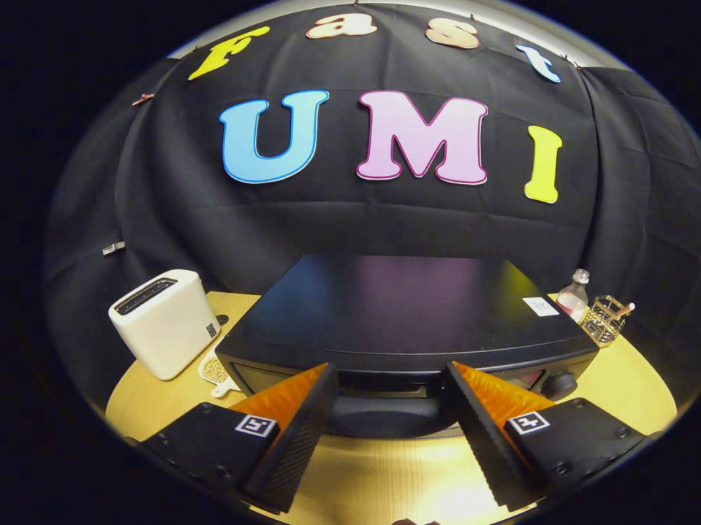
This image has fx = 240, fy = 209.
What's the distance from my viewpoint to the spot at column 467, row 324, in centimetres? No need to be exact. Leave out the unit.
17
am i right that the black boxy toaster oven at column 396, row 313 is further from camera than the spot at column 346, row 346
yes
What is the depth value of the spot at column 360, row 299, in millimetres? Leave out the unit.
218
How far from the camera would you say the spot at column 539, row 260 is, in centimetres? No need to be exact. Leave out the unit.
64
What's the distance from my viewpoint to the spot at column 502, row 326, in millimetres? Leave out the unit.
161
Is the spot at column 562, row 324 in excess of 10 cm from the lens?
yes
